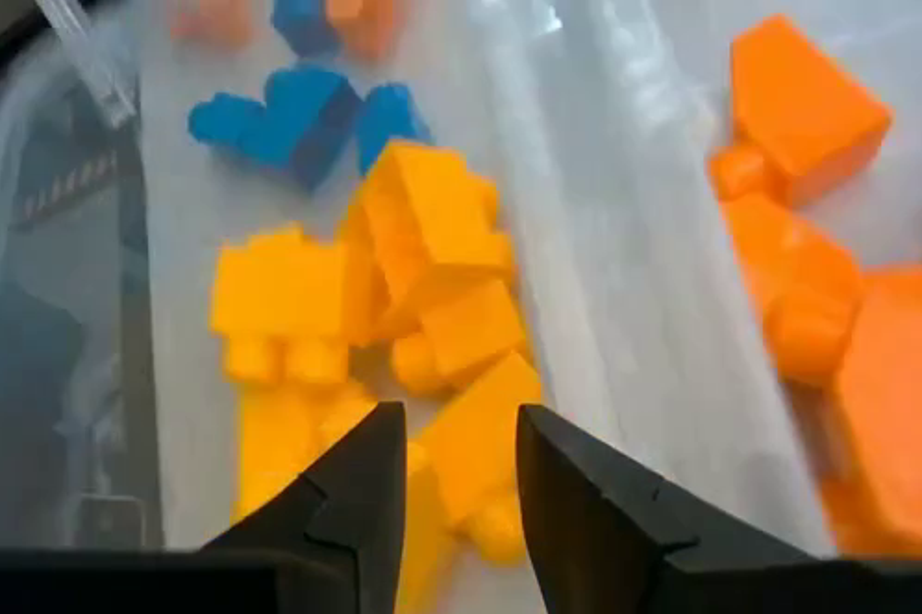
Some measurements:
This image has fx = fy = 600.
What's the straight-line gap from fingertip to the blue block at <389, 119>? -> ~23.7 cm
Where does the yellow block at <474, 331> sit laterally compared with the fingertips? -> right 1.6 cm
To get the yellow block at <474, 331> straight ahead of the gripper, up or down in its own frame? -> down
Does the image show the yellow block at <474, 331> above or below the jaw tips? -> above
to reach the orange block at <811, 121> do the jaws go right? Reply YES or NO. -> YES
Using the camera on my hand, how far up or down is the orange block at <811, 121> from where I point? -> up 5.0 cm
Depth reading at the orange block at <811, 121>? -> ~21.5 cm
